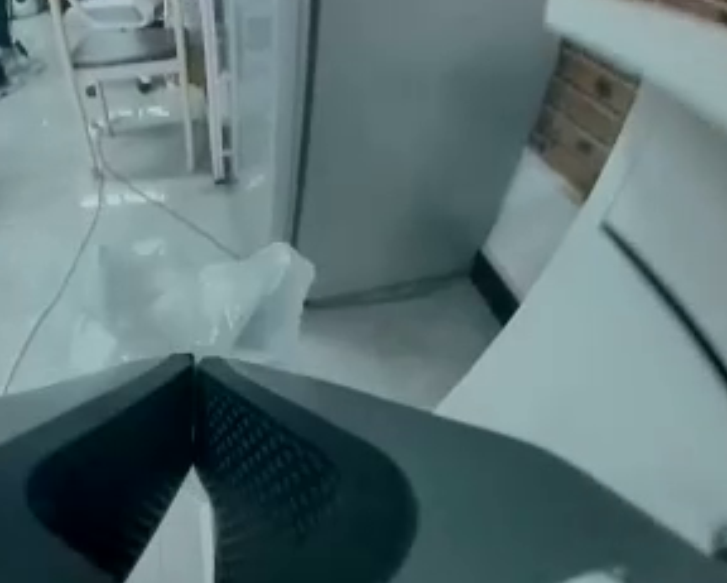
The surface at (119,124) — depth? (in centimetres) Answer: 122.9cm
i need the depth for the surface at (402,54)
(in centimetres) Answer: 50.2cm
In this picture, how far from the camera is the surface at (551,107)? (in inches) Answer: 30.0in
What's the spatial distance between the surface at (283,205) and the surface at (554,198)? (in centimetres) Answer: 57.0cm
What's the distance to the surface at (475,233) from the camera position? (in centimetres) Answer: 94.9cm
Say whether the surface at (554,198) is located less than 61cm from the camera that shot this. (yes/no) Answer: no
